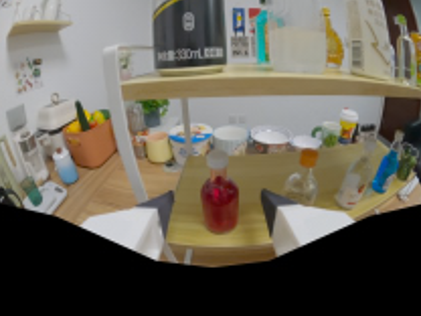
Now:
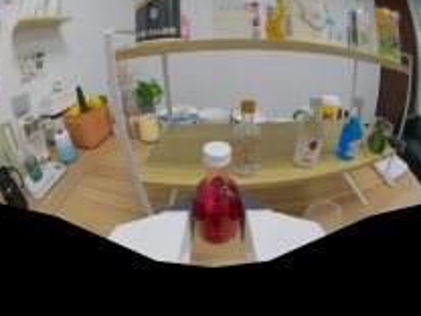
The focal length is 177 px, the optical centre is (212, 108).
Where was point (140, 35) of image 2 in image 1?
[165, 57]
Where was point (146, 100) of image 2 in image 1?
[152, 111]
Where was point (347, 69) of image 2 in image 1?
hidden
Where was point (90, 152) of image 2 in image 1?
[93, 173]
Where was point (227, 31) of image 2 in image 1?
[300, 60]
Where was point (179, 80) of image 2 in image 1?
hidden
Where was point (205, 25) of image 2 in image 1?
hidden
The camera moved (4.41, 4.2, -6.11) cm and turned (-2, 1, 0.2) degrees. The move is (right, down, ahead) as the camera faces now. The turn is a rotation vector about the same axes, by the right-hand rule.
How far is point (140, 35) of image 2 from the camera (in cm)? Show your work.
In image 1: (165, 57)
Lens distortion: too large to triangulate
Estimated depth ≈ 16.8 cm
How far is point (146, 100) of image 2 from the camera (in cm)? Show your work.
In image 1: (152, 111)
Lens distortion: small
Without the rotation = (152, 111) rotated by (2, -1, -0.2) degrees = (149, 105)
Shift in y = 105 - 100 = 5 px, too small to triangulate
Estimated depth ≈ 134.8 cm
